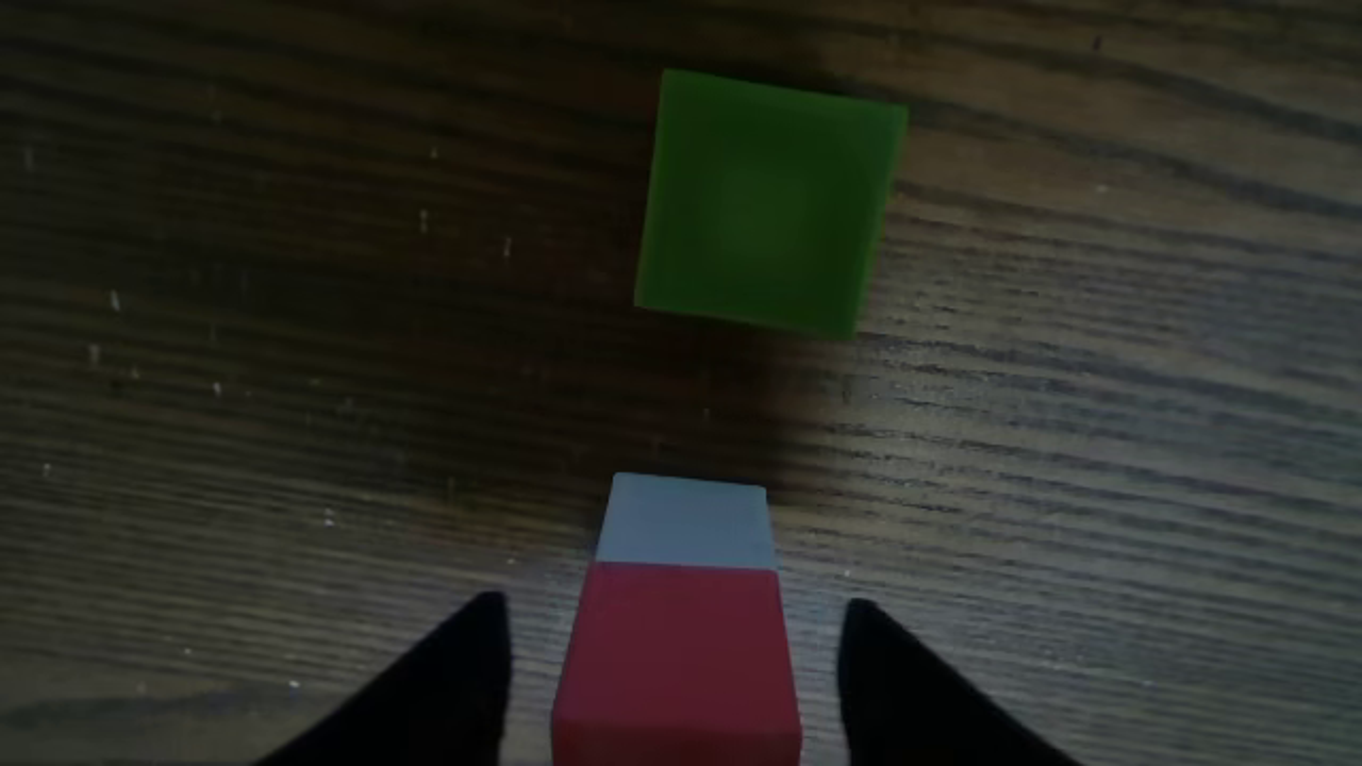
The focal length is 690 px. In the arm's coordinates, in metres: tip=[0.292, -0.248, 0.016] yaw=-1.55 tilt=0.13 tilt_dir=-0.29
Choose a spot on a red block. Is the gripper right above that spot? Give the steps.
Red block: pixel (677, 679)
Spot straight below the gripper: (671, 537)
Offset right in the picture ≈ 0.002 m
Offset up in the picture ≈ 0.014 m (measured in the arm's xy plane; from this camera angle, the point appears below the landing spot)
Picture right, in the arm's axes = (cos(yaw), sin(yaw)) = (cos(-1.55), sin(-1.55)) = (0.021, -1.000)
Picture up, in the arm's axes = (-sin(yaw), cos(yaw)) = (1.000, 0.021)
Move = offset right × picture right + offset up × picture up = 0.002 × (0.021, -1.000) + 0.014 × (1.000, 0.021) = (0.014, -0.002) m
Goal = tip + move = (0.292, -0.248) + (0.014, -0.002) = (0.306, -0.250) m
Distance to move = √(0.014² + (-0.002)²) = 0.014 m
Lined up (within 0.02 m)? 0.014 < 0.02, so yes
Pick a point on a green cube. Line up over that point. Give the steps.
Green cube: pixel (773, 156)
Spot straight below the gripper: (671, 537)
Offset right in the picture ≈ 0.012 m
Offset up in the picture ≈ 0.065 m
Picture right, in the arm's axes = (cos(yaw), sin(yaw)) = (cos(-1.55), sin(-1.55)) = (0.021, -1.000)
Picture up, in the arm's axes = (-sin(yaw), cos(yaw)) = (1.000, 0.021)
Move = offset right × picture right + offset up × picture up = 0.012 × (0.021, -1.000) + 0.065 × (1.000, 0.021) = (0.065, -0.011) m
Goal = tip + move = (0.292, -0.248) + (0.065, -0.011) = (0.357, -0.259) m
Distance to move = √(0.065² + (-0.011)²) = 0.066 m
Lined up before moving (within 0.02 m)? 0.066 ≥ 0.02, so no
